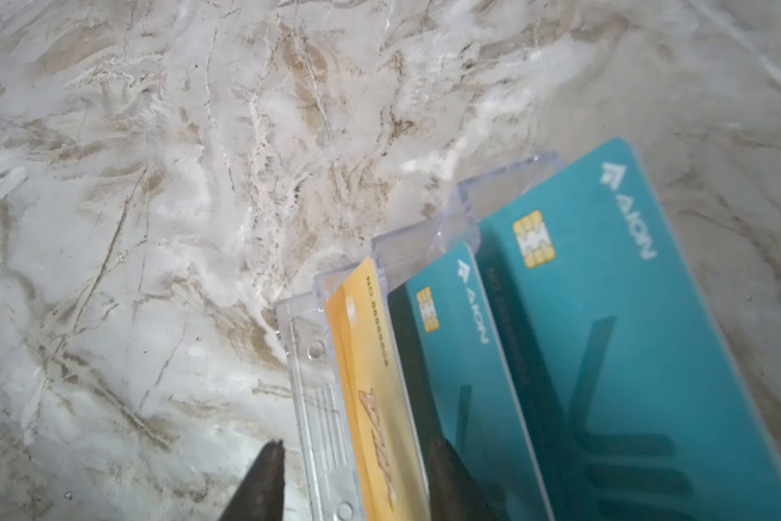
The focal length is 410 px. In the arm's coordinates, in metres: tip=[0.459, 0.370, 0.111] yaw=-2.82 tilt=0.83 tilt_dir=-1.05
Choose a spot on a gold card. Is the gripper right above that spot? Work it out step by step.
Gold card: at (368, 373)
Going straight down, the gripper lands at: (377, 443)
Error right in the image ≈ -0.003 m
Error up in the image ≈ 0.019 m
Image right, in the arm's axes = (cos(yaw), sin(yaw)) = (cos(-2.82), sin(-2.82)) = (-0.949, -0.316)
Image up, in the arm's axes = (-sin(yaw), cos(yaw)) = (0.316, -0.949)
Move = error right × image right + error up × image up = -0.003 × (-0.949, -0.316) + 0.019 × (0.316, -0.949) = (0.009, -0.017) m
New position = tip + move = (0.459, 0.370) + (0.009, -0.017) = (0.468, 0.353) m
Distance to move = √(0.009² + (-0.017)²) = 0.019 m
Lined up (within 0.02 m)? 0.019 < 0.02, so yes
